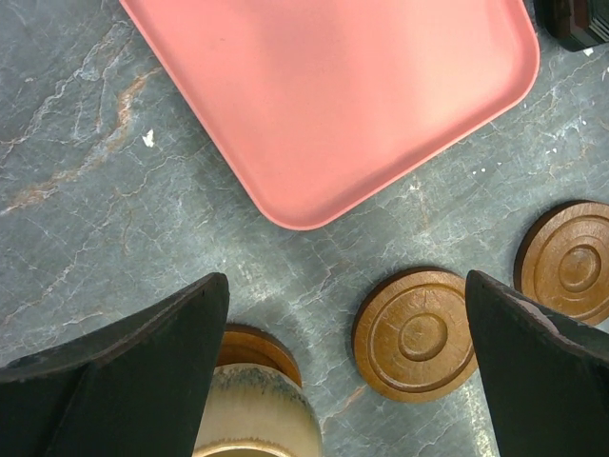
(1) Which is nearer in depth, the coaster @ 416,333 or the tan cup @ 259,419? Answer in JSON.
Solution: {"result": "tan cup"}
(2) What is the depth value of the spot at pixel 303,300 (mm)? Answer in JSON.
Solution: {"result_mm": 300}
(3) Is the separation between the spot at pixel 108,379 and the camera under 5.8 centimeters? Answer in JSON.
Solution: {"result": false}
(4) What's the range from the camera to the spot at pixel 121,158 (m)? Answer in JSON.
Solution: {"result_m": 0.268}
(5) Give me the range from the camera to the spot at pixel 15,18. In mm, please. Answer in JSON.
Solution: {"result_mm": 248}
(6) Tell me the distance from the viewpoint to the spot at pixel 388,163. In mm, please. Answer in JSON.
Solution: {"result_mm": 282}
